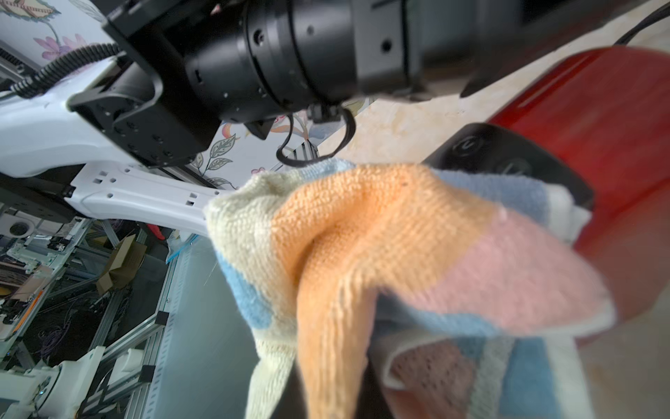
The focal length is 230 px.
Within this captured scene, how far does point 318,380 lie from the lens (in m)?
0.056

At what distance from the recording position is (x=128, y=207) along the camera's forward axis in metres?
0.270

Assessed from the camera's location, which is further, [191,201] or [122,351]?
[122,351]

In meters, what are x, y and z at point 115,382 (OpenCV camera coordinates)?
(-0.505, 0.405, 0.558)

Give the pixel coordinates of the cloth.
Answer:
(380, 236)

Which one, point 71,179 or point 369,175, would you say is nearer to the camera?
point 369,175

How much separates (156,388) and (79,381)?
12.22 inches

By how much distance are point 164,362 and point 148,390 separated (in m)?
0.053

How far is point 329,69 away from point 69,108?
0.571 feet

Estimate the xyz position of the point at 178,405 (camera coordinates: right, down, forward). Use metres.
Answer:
(-0.278, 0.355, 0.436)

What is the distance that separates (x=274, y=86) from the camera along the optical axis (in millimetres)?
109

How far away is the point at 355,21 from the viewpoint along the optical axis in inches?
3.09

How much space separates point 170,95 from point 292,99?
2.33 inches

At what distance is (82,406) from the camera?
1.895 feet

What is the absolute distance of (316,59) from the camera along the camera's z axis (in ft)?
0.312

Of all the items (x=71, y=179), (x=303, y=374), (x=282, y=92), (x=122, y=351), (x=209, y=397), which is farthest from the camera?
(x=122, y=351)

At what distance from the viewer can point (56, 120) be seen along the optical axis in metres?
0.162

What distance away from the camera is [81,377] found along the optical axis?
614 millimetres
